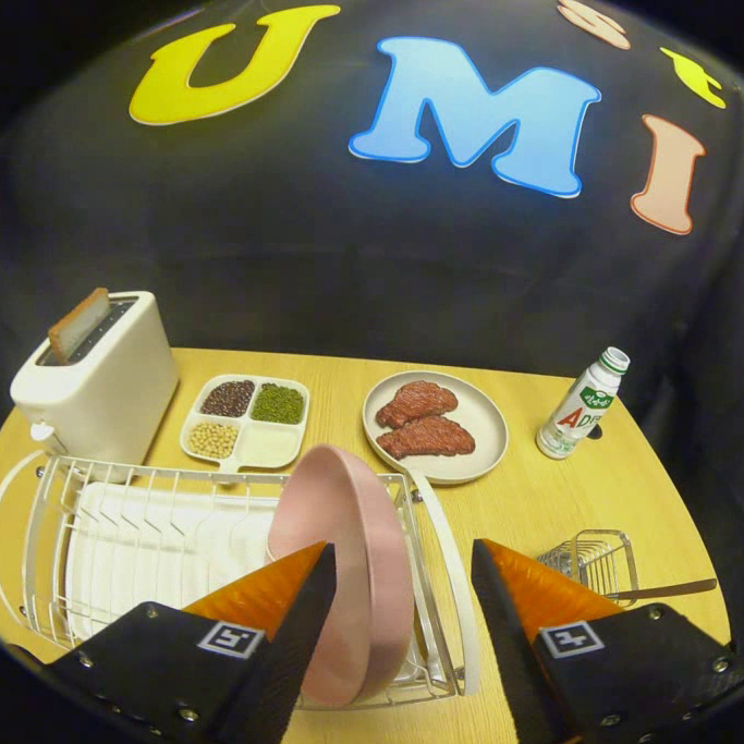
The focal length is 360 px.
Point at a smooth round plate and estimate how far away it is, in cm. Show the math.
Position in the image: (476, 414)
Opposite edges: (365, 401), (504, 452)
Size in the image = √((504 − 365)² + (452 − 401)²) = 148 px
Physical size ≈ 20.6 cm
Depth = focal length × physical size ÷ size in the image = 360 × 20.6 ÷ 148 = 50.1 cm
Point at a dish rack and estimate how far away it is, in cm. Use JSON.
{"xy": [147, 534], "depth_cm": 27.2}
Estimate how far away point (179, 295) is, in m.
0.458
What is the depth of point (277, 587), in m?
0.099
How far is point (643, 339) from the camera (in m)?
0.665
